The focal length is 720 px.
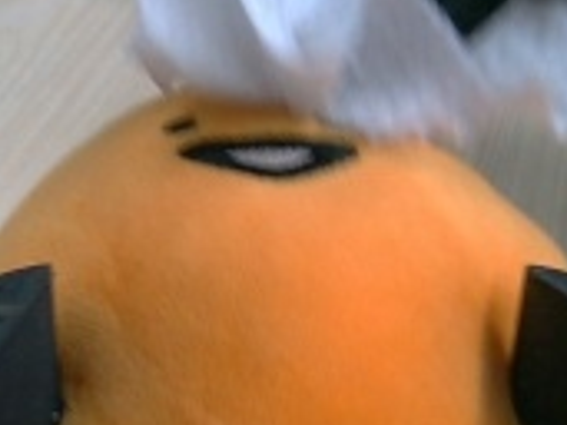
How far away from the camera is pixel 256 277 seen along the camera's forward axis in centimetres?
10.8

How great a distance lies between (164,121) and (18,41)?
0.182 meters

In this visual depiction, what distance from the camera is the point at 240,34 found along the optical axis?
10.7 centimetres

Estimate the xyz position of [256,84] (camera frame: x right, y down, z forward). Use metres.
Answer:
(-0.004, -0.020, 0.114)

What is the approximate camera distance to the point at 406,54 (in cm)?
11.6

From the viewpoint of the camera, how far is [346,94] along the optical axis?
118 millimetres

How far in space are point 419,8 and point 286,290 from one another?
4.6 cm

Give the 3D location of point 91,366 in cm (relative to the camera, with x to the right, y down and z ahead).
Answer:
(-2.5, 2.0, 9.1)

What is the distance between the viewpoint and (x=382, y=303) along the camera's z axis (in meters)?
0.104

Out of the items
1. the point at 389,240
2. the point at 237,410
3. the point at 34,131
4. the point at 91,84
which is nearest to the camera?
the point at 237,410

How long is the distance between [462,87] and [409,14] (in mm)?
17

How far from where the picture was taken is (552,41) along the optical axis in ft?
0.458

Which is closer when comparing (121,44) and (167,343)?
(167,343)

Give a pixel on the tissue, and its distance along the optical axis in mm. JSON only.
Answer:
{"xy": [313, 14], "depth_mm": 109}

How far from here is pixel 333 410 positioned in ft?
0.286

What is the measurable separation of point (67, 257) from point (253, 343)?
0.096 ft

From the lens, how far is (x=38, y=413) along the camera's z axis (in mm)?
82

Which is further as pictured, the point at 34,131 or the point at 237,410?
the point at 34,131
